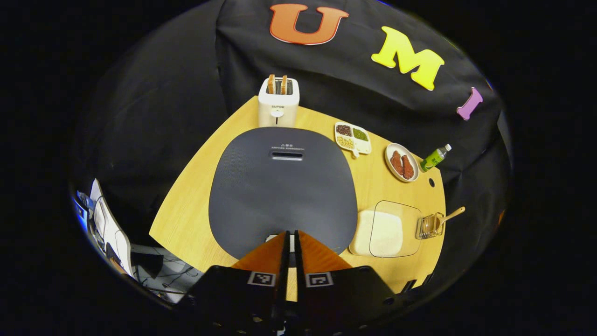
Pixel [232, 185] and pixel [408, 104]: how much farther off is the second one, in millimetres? 318
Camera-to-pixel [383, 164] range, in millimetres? 483
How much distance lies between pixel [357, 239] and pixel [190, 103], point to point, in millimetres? 878
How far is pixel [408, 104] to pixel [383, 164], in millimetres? 391
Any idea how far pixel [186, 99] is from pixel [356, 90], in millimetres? 782
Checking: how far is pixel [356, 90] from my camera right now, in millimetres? 532
